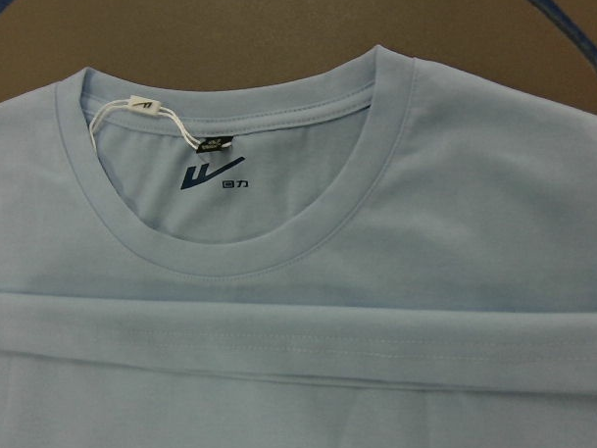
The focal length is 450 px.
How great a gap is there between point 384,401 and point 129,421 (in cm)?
13.3

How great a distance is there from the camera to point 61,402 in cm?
24.7

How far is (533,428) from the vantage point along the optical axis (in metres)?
0.199

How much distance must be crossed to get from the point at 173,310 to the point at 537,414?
179mm

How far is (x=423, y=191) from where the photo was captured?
8.47 inches

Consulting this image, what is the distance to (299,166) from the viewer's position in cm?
22.9

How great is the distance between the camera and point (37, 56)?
0.264 metres

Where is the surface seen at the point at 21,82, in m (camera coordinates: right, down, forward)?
(-0.163, -0.083, 0.265)

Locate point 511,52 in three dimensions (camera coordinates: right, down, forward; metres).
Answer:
(0.099, -0.080, 0.211)

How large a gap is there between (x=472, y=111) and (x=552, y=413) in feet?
0.457

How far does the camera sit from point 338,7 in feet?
0.753

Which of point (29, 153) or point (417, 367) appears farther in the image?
point (29, 153)

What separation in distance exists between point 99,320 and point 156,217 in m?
0.064

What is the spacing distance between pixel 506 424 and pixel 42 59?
310 millimetres

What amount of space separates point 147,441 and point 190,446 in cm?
2.4

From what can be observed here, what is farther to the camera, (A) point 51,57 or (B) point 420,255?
(A) point 51,57

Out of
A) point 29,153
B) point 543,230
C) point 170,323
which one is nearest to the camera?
point 543,230

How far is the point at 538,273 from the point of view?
0.665 feet

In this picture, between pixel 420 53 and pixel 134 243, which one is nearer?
pixel 420 53

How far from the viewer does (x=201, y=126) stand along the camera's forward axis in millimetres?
242

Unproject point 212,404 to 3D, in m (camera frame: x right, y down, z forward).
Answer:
(-0.044, 0.091, 0.228)

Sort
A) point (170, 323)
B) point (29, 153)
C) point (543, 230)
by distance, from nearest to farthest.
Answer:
point (543, 230), point (170, 323), point (29, 153)

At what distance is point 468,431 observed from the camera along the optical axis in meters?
0.204
